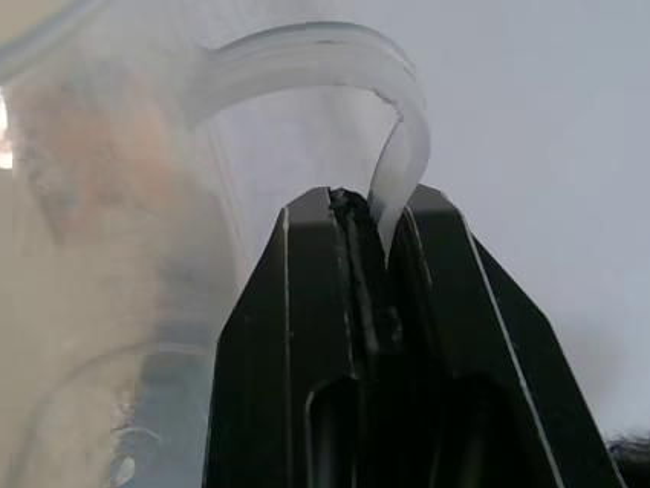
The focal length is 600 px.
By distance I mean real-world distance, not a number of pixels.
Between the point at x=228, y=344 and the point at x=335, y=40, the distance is 3.5 cm.
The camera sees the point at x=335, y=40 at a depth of 6.4 cm.
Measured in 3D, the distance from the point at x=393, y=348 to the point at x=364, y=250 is 1.1 cm.
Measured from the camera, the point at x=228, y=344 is 6.4 cm away.
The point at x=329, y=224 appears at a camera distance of 6.3 cm.
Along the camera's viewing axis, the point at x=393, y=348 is 6.5 cm out.
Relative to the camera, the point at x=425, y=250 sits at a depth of 7.0 cm.
